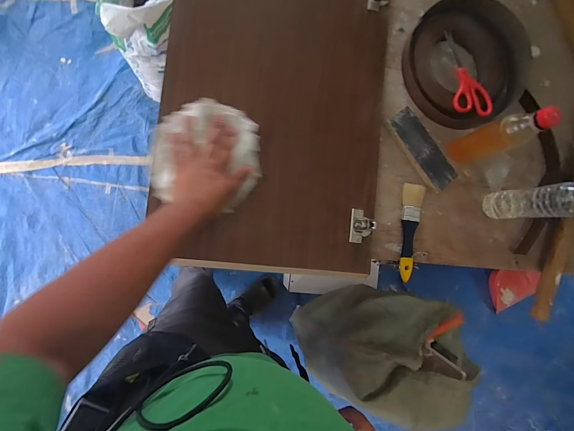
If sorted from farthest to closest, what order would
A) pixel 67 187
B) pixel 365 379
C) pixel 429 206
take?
pixel 67 187 > pixel 365 379 > pixel 429 206

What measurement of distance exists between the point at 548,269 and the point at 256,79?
2.284 feet

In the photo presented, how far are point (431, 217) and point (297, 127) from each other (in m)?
0.320

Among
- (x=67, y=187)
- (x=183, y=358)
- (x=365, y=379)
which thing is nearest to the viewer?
(x=183, y=358)

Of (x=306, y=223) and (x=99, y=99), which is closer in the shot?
(x=306, y=223)

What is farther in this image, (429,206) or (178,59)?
(429,206)

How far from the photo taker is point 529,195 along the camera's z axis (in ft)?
1.586

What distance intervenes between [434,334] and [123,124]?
1.385 meters

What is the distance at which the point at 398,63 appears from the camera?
573 mm

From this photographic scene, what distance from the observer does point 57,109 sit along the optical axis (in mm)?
1162

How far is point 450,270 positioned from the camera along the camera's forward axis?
1.357 metres

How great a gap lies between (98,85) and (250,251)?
118.7 centimetres

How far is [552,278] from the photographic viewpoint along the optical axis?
22.55 inches

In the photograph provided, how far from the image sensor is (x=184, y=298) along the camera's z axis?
613 millimetres

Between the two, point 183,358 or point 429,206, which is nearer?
point 183,358

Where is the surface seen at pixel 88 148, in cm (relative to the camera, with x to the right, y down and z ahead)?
(-83.6, -28.2, 117.2)

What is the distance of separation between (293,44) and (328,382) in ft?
2.826

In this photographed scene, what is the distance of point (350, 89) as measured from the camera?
0.521m

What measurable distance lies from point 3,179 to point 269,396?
4.650ft

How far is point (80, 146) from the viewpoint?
1167mm

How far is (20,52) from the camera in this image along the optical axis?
44.56 inches

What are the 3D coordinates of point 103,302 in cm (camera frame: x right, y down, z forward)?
(-20.5, 9.7, 31.1)

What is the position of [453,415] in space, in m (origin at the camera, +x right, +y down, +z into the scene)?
(0.429, 0.515, 0.717)
